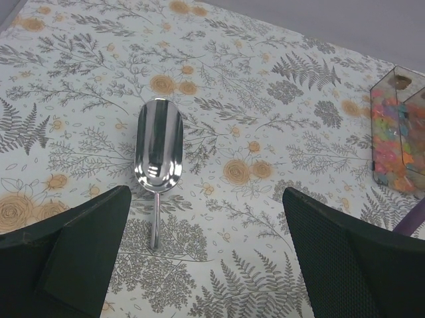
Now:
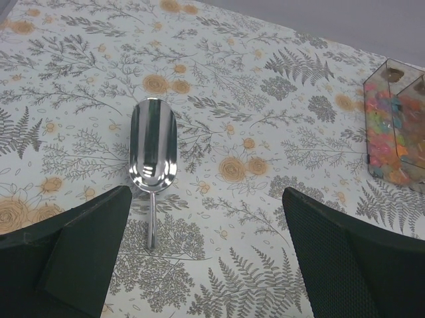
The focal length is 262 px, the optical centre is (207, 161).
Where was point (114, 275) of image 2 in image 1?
[116, 274]
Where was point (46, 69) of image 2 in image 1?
[55, 67]
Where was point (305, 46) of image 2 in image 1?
[312, 50]
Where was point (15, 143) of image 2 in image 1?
[22, 139]
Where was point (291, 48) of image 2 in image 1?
[298, 52]
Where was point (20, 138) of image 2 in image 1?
[28, 135]
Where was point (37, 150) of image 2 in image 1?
[44, 147]
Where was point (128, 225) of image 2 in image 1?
[131, 224]
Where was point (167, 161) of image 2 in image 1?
[172, 161]
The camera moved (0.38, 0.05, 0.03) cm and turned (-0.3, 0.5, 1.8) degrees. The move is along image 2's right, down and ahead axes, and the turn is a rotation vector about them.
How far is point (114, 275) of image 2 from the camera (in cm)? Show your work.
Match in image 1: (116, 274)
Lens distortion: small
Without the rotation = (116, 274) rotated by (0.3, -0.5, -1.8) degrees = (117, 276)
Disparity in x = 117 - 114 = 3 px, too small to triangulate
Estimated depth: about 28.5 cm
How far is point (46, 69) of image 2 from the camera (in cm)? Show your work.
Match in image 1: (55, 67)
Lens distortion: small
Without the rotation = (55, 67) rotated by (0.3, -0.5, -1.8) degrees = (49, 70)
Disparity in x = 49 - 46 = 3 px, too small to triangulate
Estimated depth: about 37.8 cm
